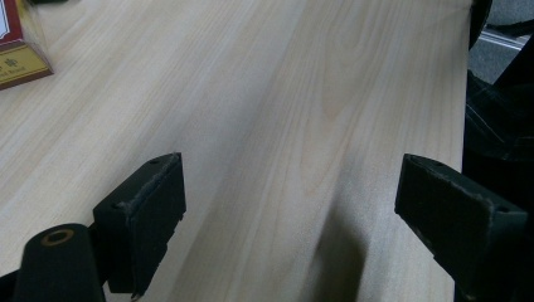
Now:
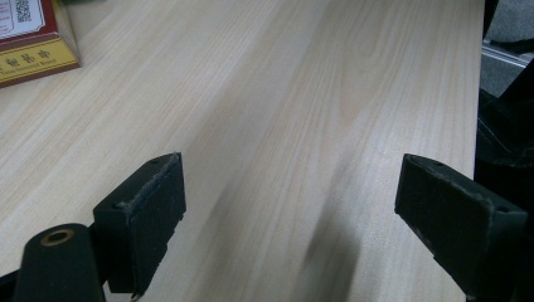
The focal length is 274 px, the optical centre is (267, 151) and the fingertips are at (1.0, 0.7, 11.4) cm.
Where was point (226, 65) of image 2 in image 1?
[204, 66]
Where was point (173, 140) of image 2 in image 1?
[150, 146]
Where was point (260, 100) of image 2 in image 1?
[239, 100]
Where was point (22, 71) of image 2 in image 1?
out of view
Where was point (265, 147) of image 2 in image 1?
[245, 149]
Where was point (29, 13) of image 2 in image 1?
out of view
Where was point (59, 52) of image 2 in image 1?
[28, 59]
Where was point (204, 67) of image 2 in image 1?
[181, 68]
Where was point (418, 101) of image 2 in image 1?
[404, 94]
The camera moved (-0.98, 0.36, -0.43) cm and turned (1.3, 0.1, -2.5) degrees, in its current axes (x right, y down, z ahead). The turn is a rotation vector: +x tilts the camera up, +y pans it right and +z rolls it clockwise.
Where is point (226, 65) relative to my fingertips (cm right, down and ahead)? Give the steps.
In image 1: (204, 66)
Lens distortion: small
Without the rotation = (204, 66) rotated by (-1.3, -0.1, 2.5) degrees = (208, 70)
Shift in x = 208 - 226 = -18 px
Pixels from centre = 208 - 267 = -59 px
Depth = (focal length · move right - pixels from centre · move ahead) / shift = (274 · (-0.98) - (-59) · (-0.43)) / (-18) = (-268.52 - 25.37) / (-18) = -293.89 / (-18) = 16.3 cm
Right of the camera = (x - centre x) · depth / focal length = (226 - 267) · 16.3 / 274 = -2.4 cm
Down from the camera = (y - centre y) · depth / focal length = (65 - 151) · 16.3 / 274 = -5.1 cm
From the fingertips = (right, down, depth) - fingertips = (-2.4, -5.1, 16.3) - (1.0, 0.7, 11.4) = (-3.4, -5.8, 4.9) cm
Would the fingertips close on that exact spot? no
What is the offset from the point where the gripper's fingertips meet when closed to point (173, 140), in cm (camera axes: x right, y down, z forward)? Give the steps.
In image 1: (150, 146)
Lens distortion: small
Without the rotation = (150, 146) rotated by (-1.3, -0.1, 2.5) degrees = (150, 147)
Shift in x = 150 - 173 = -23 px
Pixels from centre = 150 - 267 = -117 px
Depth = (focal length · move right - pixels from centre · move ahead) / shift = (274 · (-0.98) - (-117) · (-0.43)) / (-23) = (-268.52 - 50.31) / (-23) = -318.83 / (-23) = 13.9 cm
Right of the camera = (x - centre x) · depth / focal length = (173 - 267) · 13.9 / 274 = -4.8 cm
Down from the camera = (y - centre y) · depth / focal length = (140 - 151) · 13.9 / 274 = -0.6 cm
From the fingertips = (right, down, depth) - fingertips = (-4.8, -0.6, 13.9) - (1.0, 0.7, 11.4) = (-5.8, -1.3, 2.5) cm
Would the fingertips close on that exact spot? no
